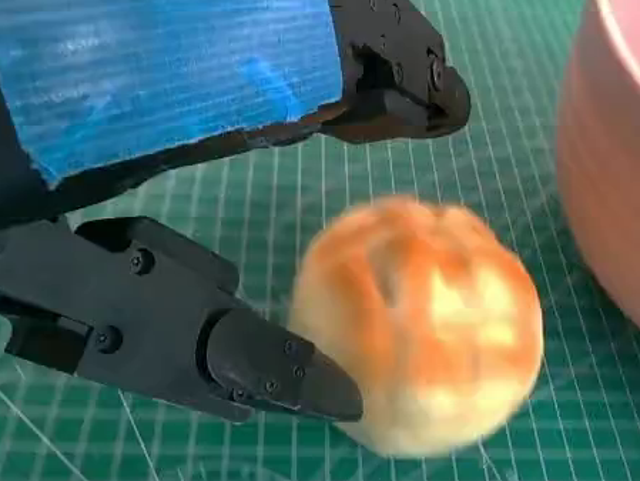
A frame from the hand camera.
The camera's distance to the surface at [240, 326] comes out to 10 cm.
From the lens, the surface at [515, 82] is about 29 cm away.
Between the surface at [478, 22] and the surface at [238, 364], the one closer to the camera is the surface at [238, 364].
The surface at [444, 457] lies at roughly 16 cm from the camera.
